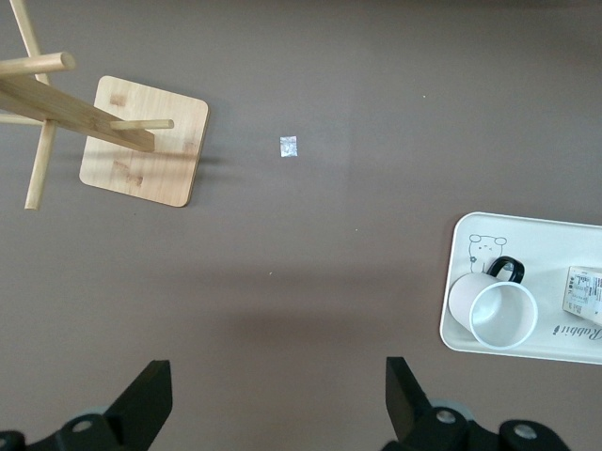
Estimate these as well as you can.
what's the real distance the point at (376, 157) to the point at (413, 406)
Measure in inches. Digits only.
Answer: 18.7
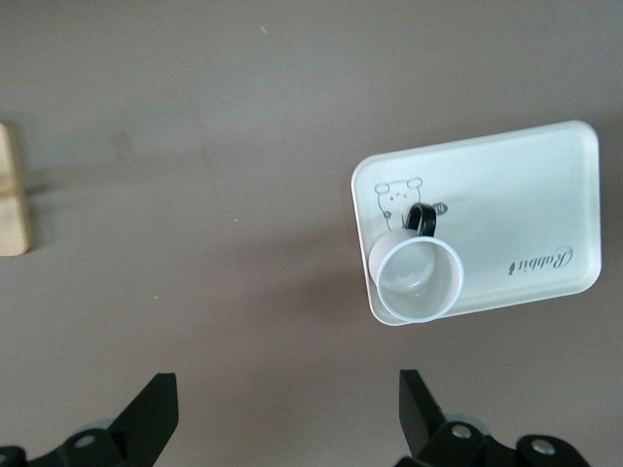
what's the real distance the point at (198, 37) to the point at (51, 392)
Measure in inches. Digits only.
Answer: 19.7
